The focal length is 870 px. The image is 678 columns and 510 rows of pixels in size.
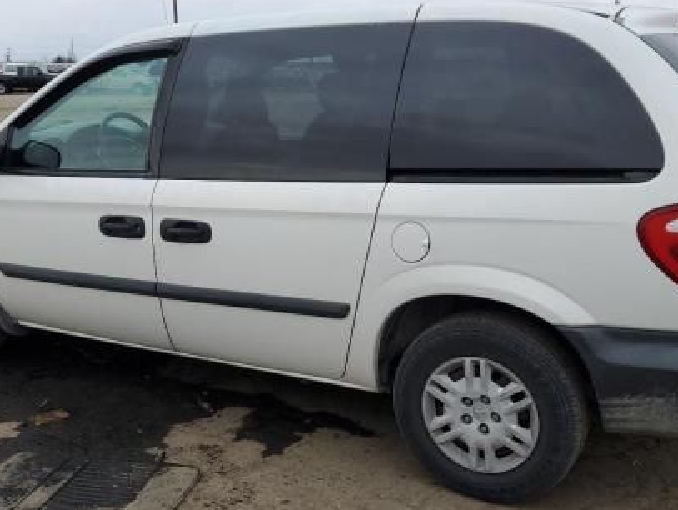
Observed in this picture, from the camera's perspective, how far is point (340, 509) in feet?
10.6

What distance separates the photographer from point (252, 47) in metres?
3.66

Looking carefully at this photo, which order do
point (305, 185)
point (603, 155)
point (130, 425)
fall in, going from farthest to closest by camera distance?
point (130, 425) > point (305, 185) > point (603, 155)

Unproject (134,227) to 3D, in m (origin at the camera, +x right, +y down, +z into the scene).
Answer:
(-0.89, -0.12, 3.79)

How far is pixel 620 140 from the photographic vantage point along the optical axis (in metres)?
2.83

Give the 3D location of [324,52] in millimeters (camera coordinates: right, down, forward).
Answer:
(-59, -800, 3478)

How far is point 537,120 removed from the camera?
2.99 meters

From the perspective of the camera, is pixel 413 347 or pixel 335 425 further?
pixel 335 425

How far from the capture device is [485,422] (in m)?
3.17

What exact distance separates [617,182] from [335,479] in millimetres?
1605

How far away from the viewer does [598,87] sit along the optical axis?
2.91 meters

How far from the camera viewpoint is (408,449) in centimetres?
353

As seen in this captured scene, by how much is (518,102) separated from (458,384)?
3.39 ft

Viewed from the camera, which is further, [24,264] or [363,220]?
[24,264]

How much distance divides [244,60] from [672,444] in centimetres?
246

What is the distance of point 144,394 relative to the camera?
14.2 ft

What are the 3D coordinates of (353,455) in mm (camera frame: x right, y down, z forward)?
(64, 861, 3675)

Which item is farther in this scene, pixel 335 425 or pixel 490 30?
pixel 335 425

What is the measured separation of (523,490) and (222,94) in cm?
201

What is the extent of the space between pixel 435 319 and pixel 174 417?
146 cm

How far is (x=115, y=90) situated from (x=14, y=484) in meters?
1.82

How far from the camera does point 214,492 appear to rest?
3.36 metres

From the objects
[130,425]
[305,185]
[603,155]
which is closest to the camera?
[603,155]
